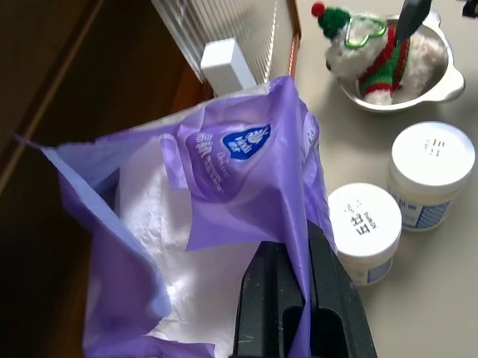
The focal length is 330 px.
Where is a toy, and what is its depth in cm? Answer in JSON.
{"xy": [391, 74], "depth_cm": 33.3}
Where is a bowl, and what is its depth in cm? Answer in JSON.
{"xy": [446, 85], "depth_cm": 31.2}
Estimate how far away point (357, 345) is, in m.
0.063
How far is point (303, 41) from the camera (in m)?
0.451
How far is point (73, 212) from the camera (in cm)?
14.3
